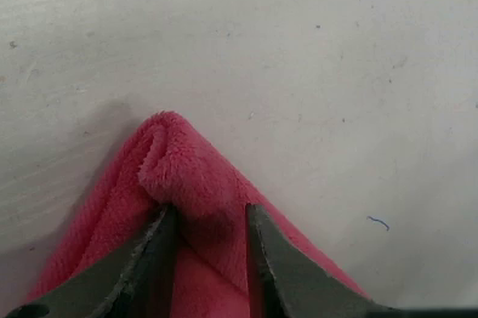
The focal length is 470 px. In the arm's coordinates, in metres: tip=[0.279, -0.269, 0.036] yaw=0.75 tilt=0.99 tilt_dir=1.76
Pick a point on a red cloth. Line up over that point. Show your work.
Red cloth: pixel (166, 164)
Spot straight below the gripper: (208, 208)
Offset right in the image ≈ -0.014 m
Offset up in the image ≈ 0.014 m
Image right, in the arm's axes = (cos(yaw), sin(yaw)) = (cos(0.75), sin(0.75)) = (0.732, 0.682)
Image up, in the arm's axes = (-sin(yaw), cos(yaw)) = (-0.682, 0.732)
Move = offset right × image right + offset up × image up = -0.014 × (0.732, 0.682) + 0.014 × (-0.682, 0.732) = (-0.020, 0.001) m
Goal = tip + move = (0.279, -0.269) + (-0.020, 0.001) = (0.259, -0.268) m
Distance to move = √((-0.020)² + 0.001²) = 0.02002 m
Lined up before moving (within 0.02 m)? 0.02002 ≥ 0.02, so no
